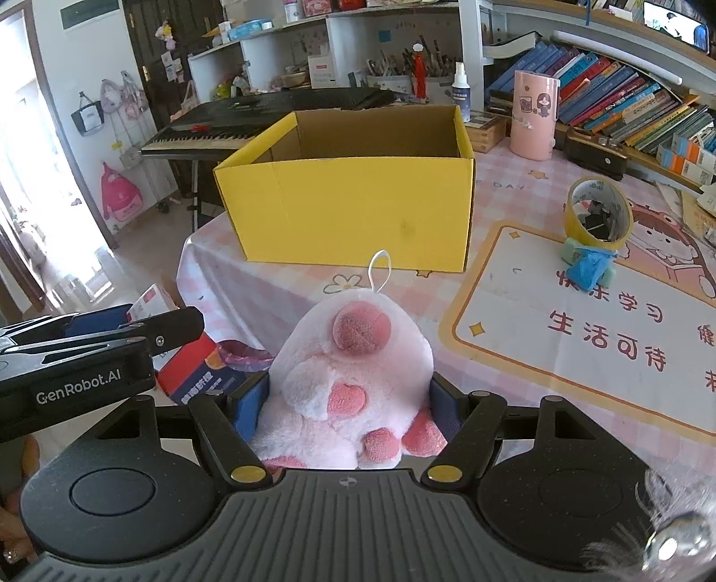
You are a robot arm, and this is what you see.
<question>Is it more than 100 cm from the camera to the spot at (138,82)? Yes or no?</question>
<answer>Yes</answer>
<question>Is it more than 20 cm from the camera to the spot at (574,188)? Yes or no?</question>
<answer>Yes</answer>
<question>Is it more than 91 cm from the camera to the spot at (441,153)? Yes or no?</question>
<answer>No</answer>
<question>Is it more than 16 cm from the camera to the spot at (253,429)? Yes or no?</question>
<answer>No</answer>
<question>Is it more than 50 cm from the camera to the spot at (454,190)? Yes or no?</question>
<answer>No</answer>
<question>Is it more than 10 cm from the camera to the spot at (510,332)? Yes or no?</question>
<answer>Yes</answer>
